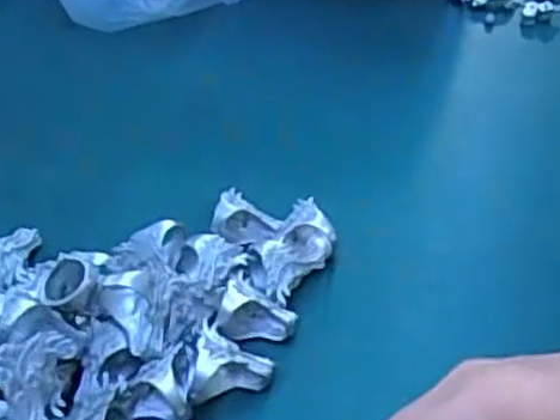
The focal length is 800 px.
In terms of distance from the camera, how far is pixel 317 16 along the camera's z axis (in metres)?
0.58

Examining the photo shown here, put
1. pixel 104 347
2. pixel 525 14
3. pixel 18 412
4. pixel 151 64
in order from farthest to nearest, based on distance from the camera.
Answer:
pixel 151 64 → pixel 525 14 → pixel 104 347 → pixel 18 412

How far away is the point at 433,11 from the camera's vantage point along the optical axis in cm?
55.2

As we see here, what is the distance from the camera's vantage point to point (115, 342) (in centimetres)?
36.1

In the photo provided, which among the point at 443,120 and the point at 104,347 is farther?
the point at 443,120

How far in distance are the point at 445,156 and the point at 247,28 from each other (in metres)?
0.17

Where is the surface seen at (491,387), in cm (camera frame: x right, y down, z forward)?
(6.8, 5.6, 25.8)

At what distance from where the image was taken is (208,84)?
0.59 m

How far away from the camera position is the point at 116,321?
36.5cm

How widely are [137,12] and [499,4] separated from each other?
25.3cm

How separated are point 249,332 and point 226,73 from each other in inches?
10.12

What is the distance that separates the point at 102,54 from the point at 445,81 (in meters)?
0.25

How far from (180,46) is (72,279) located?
0.846ft

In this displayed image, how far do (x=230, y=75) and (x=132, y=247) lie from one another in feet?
0.72

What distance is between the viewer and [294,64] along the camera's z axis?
0.57 metres

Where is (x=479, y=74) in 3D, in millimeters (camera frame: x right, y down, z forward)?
(140, -95, 551)

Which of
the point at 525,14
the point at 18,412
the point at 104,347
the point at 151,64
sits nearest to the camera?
the point at 18,412

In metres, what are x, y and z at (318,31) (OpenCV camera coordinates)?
(0.028, -0.128, 0.567)

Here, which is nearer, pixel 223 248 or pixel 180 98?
pixel 223 248

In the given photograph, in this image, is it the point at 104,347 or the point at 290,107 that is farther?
the point at 290,107

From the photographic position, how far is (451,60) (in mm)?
545

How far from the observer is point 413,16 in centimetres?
55.1

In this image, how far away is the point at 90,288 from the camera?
0.36 metres
